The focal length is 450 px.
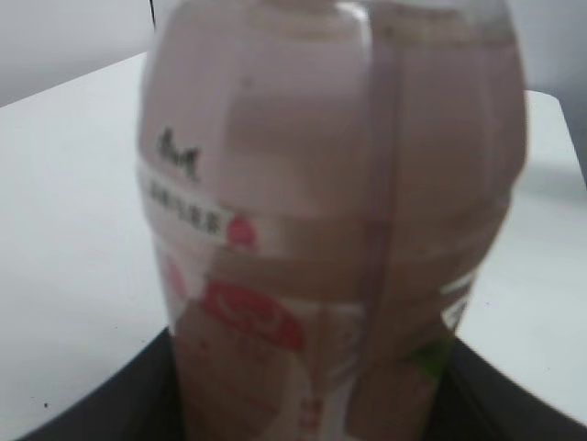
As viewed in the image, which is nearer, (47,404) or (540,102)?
(47,404)

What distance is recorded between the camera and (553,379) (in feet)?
0.63

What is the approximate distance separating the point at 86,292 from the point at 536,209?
266mm

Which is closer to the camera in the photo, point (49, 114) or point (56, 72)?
point (49, 114)

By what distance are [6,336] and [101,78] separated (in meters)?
0.30

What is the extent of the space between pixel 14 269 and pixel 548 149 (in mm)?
362

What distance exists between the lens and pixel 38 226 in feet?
0.86

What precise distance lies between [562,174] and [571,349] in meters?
0.15

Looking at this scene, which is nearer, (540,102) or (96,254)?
(96,254)

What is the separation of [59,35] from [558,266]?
483 millimetres

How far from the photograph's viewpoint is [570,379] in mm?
193

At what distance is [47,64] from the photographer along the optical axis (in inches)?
18.27

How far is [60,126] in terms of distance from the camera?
1.165 ft

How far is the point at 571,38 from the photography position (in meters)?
0.39

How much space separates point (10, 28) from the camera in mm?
431

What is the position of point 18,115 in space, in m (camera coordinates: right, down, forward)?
(-0.221, -0.074, 0.363)

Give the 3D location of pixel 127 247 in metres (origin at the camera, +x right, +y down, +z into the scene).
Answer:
(-0.095, 0.022, 0.254)

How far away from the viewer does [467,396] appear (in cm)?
7.0

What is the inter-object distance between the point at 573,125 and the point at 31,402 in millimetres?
460

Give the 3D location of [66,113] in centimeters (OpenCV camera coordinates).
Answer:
(-18.8, -7.7, 37.2)

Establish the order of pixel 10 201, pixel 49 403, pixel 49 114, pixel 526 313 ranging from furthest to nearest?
pixel 49 114 → pixel 10 201 → pixel 526 313 → pixel 49 403

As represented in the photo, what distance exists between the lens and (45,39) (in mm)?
454

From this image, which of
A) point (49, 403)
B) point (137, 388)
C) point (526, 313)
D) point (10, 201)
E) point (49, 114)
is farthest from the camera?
point (49, 114)
